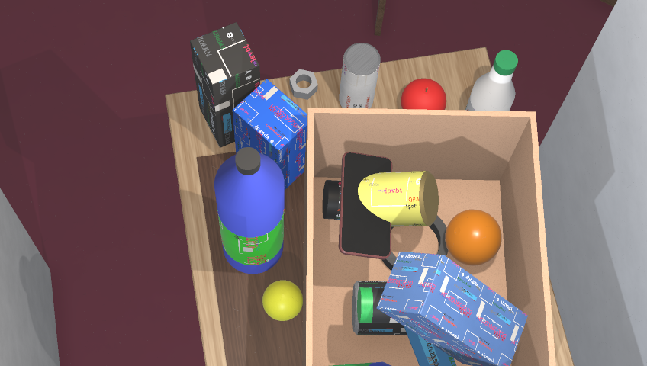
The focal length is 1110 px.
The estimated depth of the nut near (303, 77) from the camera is one hundred seventy centimetres.
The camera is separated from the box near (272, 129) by one hundred forty-nine centimetres.
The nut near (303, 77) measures four centimetres across.
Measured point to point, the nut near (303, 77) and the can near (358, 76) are fifteen centimetres apart.
